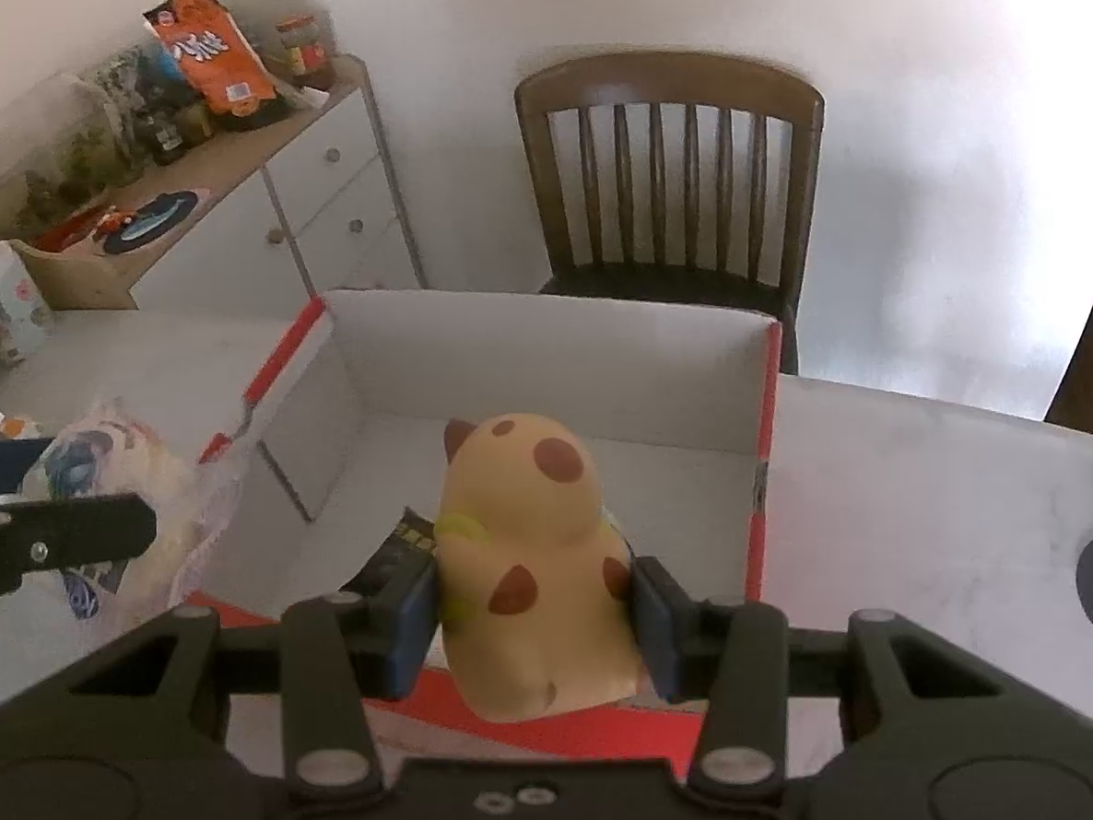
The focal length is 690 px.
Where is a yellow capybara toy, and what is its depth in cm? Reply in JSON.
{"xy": [534, 568], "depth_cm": 13.0}
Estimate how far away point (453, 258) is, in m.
1.31
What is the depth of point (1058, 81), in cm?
69.3
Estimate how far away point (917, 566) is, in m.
0.34
